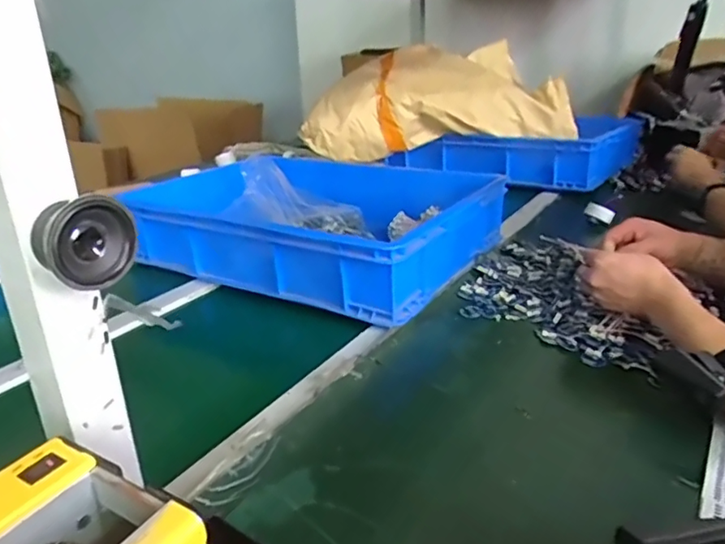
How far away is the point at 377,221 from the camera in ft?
4.41

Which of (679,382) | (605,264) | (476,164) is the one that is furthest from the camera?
(476,164)

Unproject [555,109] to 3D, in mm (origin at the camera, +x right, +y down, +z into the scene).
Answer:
(474, -400, 1356)

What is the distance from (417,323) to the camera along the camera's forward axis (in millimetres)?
726

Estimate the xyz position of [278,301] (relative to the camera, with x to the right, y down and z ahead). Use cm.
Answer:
(-12.8, 4.5, 83.6)

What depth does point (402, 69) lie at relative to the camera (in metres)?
1.42

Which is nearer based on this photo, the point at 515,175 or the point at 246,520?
the point at 246,520

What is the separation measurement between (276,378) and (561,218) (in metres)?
0.68

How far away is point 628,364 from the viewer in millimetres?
648

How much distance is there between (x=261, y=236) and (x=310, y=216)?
0.20 metres

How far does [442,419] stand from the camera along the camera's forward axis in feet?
1.83

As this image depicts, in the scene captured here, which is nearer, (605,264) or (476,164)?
(605,264)

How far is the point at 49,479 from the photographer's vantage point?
0.30 m

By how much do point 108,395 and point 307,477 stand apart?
195mm

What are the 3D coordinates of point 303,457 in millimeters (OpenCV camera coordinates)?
(-55, 173, 514)

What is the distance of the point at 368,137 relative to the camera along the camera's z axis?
1366mm

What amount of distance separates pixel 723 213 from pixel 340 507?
0.93m

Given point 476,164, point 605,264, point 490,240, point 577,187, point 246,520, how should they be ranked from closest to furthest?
point 246,520
point 605,264
point 490,240
point 577,187
point 476,164

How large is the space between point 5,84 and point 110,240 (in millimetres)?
97

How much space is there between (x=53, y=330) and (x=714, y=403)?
0.55m

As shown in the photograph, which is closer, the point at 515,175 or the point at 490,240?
the point at 490,240

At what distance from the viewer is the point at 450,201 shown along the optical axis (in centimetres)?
117.1

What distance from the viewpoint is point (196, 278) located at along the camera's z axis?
3.015 feet
